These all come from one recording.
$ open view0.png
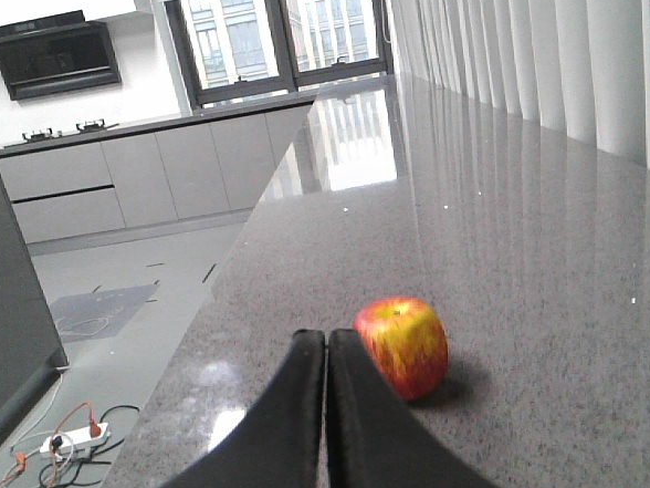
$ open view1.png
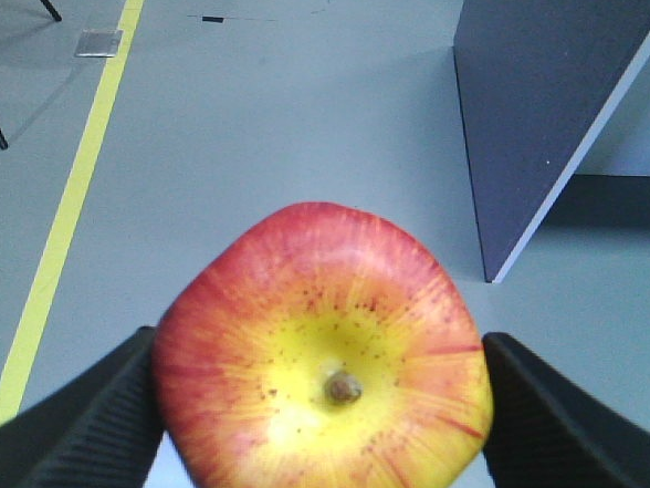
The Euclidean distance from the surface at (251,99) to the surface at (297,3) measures 428 millimeters.
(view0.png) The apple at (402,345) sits 391 millimeters from the camera.
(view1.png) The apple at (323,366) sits 115 millimeters from the camera.
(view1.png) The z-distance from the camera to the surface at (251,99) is 1505 millimeters.
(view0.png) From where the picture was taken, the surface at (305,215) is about 958 millimeters away.
